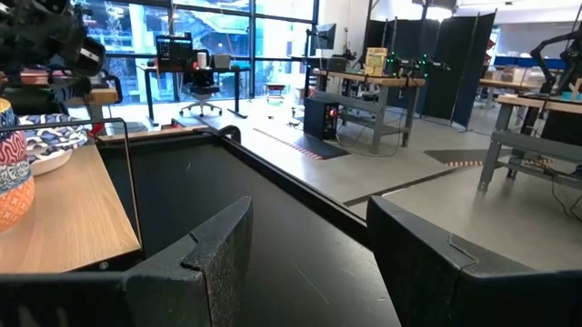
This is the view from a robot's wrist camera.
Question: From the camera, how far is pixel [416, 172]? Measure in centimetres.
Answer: 314.4

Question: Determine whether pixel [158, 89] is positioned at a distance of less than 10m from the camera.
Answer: Yes

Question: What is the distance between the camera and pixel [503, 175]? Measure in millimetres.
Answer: 3145

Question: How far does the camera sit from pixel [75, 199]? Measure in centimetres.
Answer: 38.9

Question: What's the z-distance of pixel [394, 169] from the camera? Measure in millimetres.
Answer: 3200

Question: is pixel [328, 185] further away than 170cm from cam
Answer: Yes

